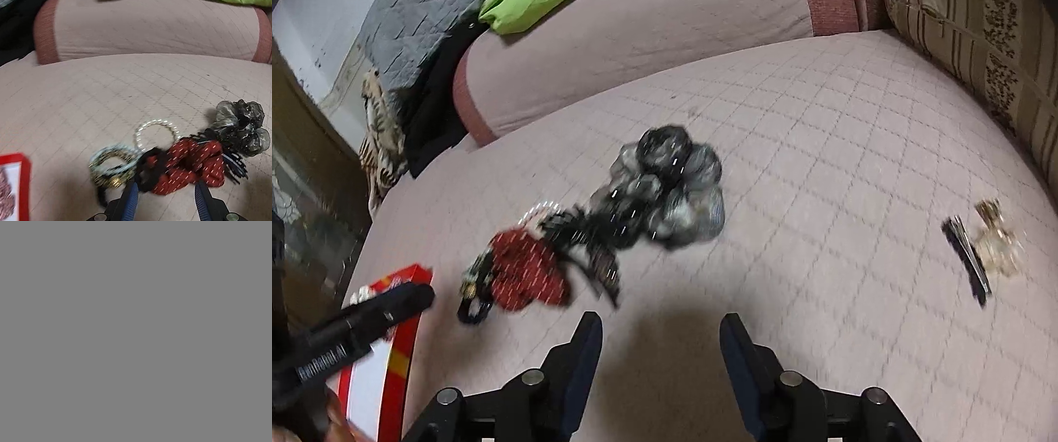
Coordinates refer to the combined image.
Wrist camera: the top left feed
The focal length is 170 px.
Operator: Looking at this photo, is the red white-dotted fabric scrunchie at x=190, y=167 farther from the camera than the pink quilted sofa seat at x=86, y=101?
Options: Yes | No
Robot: No
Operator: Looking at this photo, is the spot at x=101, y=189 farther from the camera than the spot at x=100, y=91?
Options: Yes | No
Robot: No
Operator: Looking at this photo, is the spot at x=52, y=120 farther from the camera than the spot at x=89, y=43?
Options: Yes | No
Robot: No
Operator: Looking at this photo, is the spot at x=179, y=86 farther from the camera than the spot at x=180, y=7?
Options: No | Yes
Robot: No
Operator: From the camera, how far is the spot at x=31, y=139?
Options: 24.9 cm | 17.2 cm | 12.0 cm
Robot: 24.9 cm
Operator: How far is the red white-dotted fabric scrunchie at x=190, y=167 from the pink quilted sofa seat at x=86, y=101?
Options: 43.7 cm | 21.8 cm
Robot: 21.8 cm
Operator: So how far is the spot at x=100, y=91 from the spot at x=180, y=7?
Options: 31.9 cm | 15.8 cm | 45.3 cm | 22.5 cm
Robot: 31.9 cm
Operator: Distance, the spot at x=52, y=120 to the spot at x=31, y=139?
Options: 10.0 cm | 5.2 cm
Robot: 5.2 cm
